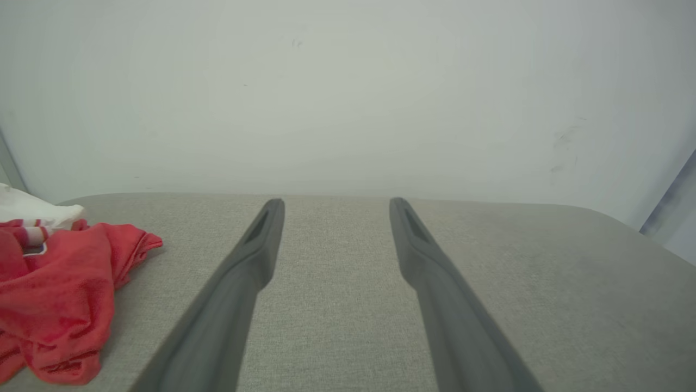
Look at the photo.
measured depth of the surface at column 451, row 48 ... 57.5 cm
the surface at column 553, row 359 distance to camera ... 23.8 cm
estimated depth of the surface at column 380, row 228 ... 39.8 cm
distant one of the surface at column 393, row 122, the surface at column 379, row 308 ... the surface at column 393, row 122
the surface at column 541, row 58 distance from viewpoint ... 61.0 cm
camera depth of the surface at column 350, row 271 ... 31.1 cm
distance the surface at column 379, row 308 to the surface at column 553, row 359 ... 16.9 cm
